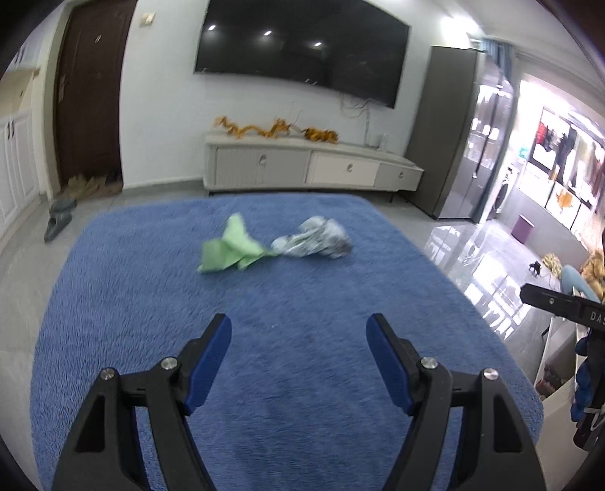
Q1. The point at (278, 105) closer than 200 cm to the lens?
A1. yes

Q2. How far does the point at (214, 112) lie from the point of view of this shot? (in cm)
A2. 119.4 cm.

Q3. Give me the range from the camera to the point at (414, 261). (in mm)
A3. I'd say 351 mm.

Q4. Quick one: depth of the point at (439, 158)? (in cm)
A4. The point at (439, 158) sits about 166.9 cm away.

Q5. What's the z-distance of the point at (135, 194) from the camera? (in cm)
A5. I'd estimate 127.5 cm.

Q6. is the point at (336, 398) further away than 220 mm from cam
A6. no

